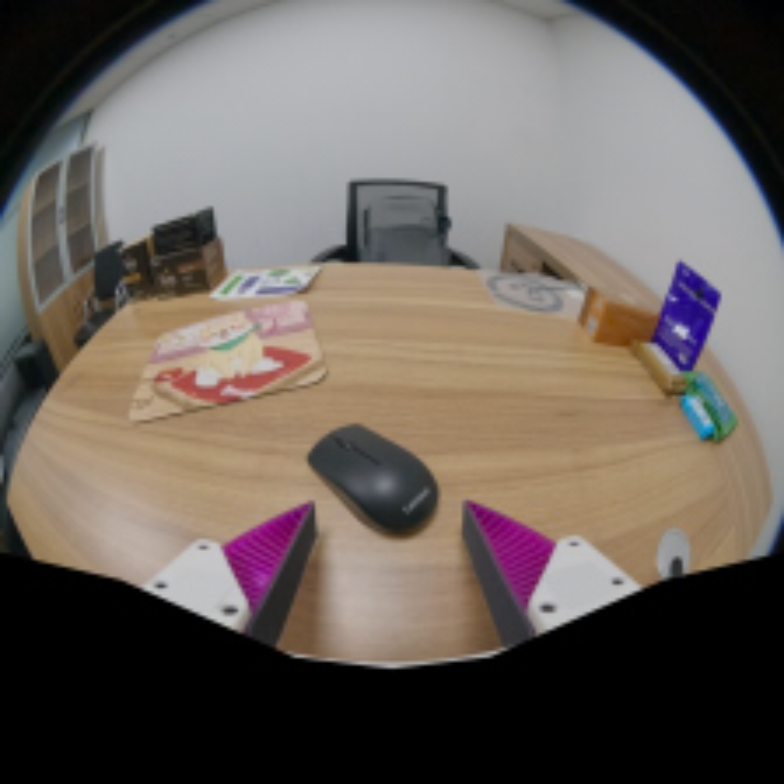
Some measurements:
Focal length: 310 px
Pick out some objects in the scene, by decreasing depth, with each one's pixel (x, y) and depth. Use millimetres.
- black mesh office chair: [386, 218], 1048 mm
- brown cardboard box: [194, 271], 476 mm
- brown cardboard box: [603, 320], 392 mm
- wooden cabinet: [617, 309], 376 mm
- cartoon cat mouse pad: [250, 351], 357 mm
- black computer mouse: [383, 481], 202 mm

